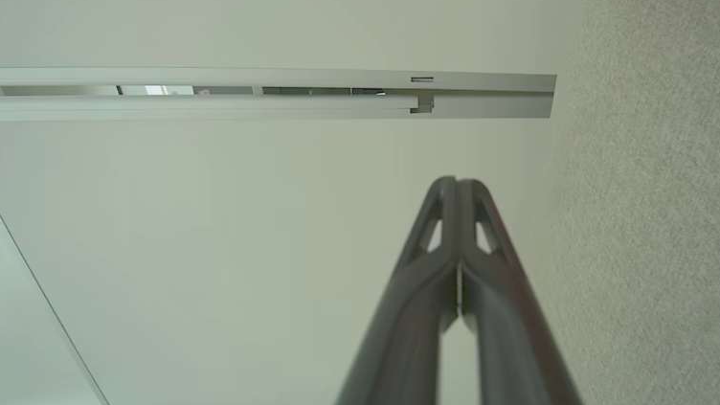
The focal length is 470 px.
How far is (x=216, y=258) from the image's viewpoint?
0.627 metres

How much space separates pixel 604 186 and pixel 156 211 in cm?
49.9

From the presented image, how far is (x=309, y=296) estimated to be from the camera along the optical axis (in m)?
0.649

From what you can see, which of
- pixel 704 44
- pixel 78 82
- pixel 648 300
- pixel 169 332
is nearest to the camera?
pixel 704 44

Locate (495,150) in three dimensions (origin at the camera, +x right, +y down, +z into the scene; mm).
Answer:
(155, -59, 529)

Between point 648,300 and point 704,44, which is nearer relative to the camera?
point 704,44

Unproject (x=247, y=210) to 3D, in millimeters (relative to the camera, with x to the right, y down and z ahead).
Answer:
(-129, 7, 587)

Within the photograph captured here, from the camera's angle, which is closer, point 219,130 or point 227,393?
point 219,130

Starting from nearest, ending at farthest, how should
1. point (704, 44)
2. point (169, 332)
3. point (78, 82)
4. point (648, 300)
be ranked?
1. point (704, 44)
2. point (648, 300)
3. point (78, 82)
4. point (169, 332)

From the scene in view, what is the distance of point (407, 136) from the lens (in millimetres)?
519

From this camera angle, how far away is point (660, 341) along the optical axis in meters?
0.223

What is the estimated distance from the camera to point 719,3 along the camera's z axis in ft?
0.529

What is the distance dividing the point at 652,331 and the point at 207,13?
456 mm

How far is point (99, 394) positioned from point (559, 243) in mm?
713

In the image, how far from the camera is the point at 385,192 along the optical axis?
1.834 ft

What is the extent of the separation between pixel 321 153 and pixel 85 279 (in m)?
0.352

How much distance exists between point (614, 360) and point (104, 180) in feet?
1.789

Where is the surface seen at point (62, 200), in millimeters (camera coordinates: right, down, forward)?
(-337, -5, 598)

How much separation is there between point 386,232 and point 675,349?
1.301ft

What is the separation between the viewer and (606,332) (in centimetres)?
29.0

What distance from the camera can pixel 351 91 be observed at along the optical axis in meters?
0.498

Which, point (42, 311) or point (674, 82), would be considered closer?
point (674, 82)

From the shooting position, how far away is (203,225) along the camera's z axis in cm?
60.2
